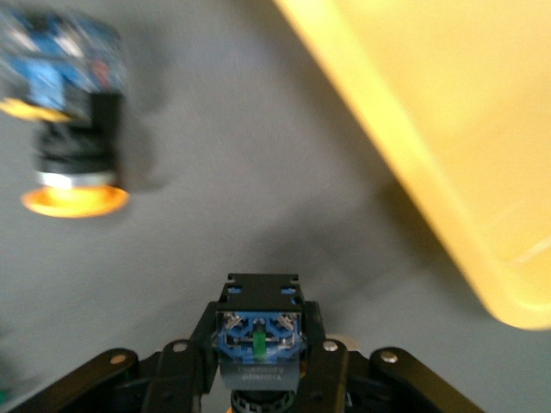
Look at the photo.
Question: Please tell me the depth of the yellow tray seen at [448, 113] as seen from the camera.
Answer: The yellow tray seen at [448, 113] sits about 16.6cm away.

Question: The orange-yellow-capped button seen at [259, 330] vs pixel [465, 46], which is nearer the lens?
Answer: The orange-yellow-capped button seen at [259, 330] is closest.

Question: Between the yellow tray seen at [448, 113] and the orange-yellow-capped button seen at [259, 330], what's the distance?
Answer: Just about 13.8cm.

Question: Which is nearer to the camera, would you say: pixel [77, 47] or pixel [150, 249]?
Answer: Should be pixel [77, 47].

